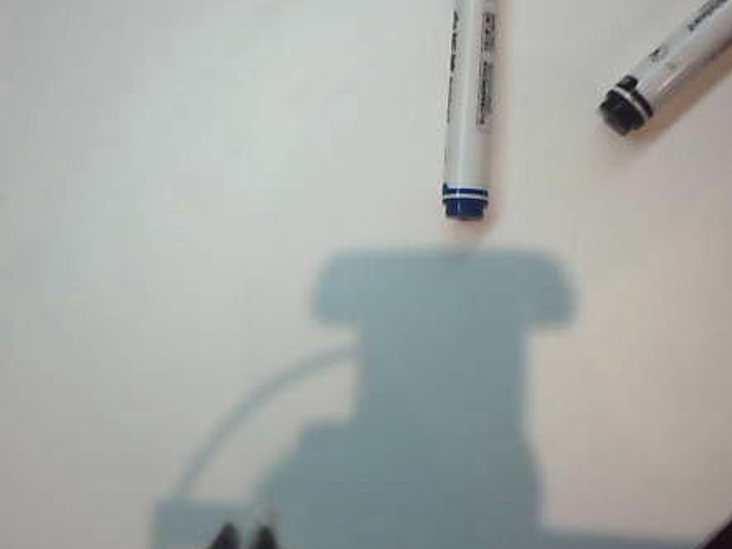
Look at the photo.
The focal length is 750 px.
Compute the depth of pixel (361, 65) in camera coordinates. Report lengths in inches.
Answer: 10.9 inches
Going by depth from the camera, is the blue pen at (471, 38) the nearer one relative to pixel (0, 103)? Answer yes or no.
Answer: yes
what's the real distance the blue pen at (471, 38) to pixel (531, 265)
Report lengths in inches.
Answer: 3.1 inches
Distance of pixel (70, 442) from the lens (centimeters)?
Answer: 29.6 centimeters
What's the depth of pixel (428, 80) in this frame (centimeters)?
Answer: 27.0 centimeters
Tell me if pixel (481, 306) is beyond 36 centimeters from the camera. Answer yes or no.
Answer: no
